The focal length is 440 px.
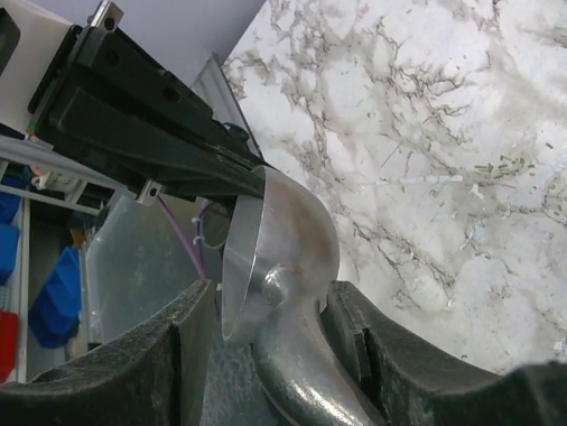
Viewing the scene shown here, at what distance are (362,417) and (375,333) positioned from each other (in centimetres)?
1.9

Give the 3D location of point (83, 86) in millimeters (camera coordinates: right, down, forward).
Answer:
(-98, -62, 219)

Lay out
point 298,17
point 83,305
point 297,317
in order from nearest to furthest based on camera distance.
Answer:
point 297,317 → point 298,17 → point 83,305

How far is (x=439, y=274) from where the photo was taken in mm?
363

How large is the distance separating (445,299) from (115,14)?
0.999 ft

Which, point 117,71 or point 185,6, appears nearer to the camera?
point 117,71

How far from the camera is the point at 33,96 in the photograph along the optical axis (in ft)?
0.72

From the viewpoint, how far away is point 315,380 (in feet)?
0.29

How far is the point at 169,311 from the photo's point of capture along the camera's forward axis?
0.364ft

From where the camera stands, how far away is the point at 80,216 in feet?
8.86

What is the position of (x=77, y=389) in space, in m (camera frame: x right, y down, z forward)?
(-0.029, 0.025, 0.061)

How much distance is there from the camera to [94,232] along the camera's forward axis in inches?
39.58

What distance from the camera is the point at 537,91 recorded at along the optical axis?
0.34 m

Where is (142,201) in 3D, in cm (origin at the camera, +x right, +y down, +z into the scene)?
(-9.0, -0.7, 28.6)

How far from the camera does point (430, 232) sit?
1.245 feet

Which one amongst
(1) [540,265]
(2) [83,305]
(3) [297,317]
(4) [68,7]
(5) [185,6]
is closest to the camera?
(3) [297,317]

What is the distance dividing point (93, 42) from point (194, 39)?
22.51 inches

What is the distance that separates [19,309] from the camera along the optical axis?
2183 millimetres

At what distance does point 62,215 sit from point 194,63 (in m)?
2.33

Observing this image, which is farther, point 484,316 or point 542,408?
point 484,316

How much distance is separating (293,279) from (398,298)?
0.804 feet

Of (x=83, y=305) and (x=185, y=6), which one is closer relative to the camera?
(x=185, y=6)

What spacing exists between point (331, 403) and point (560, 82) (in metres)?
0.34
